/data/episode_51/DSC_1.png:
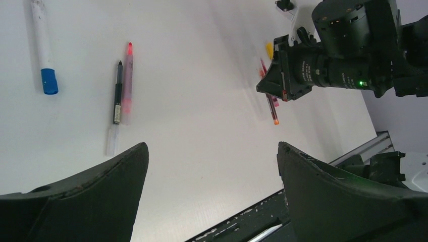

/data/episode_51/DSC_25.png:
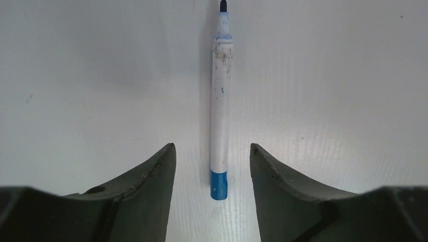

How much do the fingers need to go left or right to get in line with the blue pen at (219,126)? right 0.2 inches
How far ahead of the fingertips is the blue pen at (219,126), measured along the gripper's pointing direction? 1.2 inches
